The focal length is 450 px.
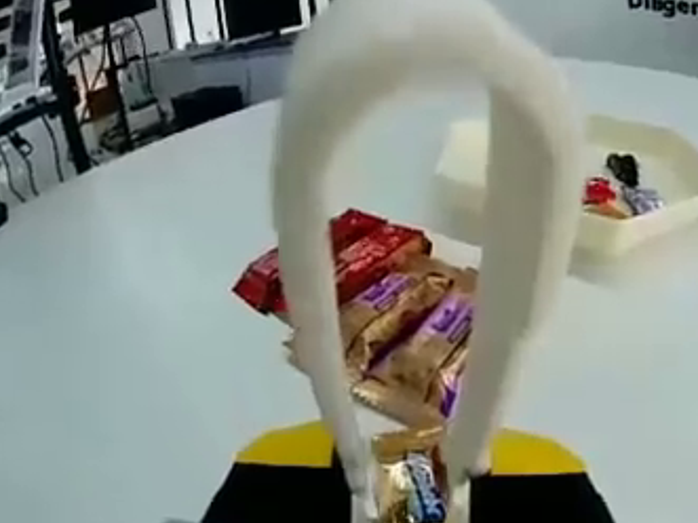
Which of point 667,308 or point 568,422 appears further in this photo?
point 667,308

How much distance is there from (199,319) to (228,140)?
365mm

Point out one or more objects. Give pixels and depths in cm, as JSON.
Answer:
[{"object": "candy bar", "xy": [410, 492], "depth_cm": 12.1}]

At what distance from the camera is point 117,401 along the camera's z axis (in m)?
0.191

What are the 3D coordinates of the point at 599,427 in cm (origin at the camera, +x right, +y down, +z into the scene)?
(9.4, 6.6, 14.3)

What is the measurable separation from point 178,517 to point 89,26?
8.944ft

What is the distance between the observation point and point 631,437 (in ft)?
0.441

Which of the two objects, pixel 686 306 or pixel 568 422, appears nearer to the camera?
pixel 568 422

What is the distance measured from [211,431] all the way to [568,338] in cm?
16.3

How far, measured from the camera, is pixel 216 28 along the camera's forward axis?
4769 millimetres

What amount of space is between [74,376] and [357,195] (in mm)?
243

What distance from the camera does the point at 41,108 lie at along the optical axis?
60.5cm

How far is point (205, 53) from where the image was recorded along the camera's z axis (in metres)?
2.507

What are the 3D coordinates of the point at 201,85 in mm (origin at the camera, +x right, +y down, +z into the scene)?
(-1010, -1138, 2676)

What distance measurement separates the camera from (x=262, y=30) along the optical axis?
259.9cm

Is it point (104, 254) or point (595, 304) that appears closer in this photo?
point (595, 304)

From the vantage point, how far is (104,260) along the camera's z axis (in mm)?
315

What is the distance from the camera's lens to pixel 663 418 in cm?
13.6
